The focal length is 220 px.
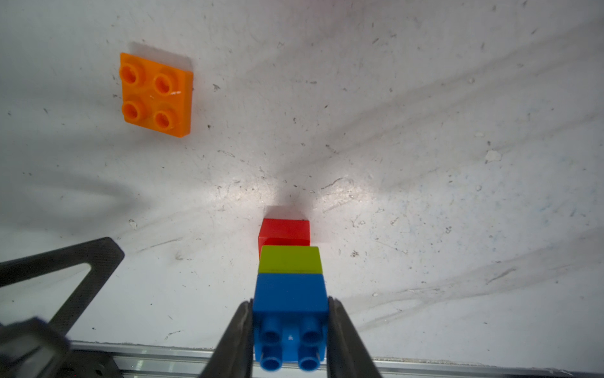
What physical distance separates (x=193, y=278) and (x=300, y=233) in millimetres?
102

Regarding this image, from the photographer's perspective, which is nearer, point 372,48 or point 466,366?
point 372,48

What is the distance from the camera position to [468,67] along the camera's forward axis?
0.109 meters

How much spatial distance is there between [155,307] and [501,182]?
26.9 cm

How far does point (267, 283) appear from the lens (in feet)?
0.310

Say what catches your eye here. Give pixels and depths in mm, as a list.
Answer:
- blue brick (289, 317): 84 mm

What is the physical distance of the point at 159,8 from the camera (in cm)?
10.0

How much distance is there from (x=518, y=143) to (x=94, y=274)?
0.796ft

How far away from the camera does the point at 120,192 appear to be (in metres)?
0.139

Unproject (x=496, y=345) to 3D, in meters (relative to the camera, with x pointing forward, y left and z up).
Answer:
(0.189, -0.163, -0.123)

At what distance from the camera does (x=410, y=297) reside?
0.170m

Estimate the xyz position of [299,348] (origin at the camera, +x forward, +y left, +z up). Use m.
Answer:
(0.087, 0.001, -0.060)

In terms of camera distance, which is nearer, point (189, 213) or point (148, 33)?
point (148, 33)

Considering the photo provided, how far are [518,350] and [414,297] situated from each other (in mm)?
110

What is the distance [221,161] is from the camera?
0.129m

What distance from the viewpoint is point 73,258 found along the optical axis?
0.110m

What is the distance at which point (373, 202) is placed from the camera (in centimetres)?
13.8

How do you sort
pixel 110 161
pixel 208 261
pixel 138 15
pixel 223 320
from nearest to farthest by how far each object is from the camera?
pixel 138 15, pixel 110 161, pixel 208 261, pixel 223 320
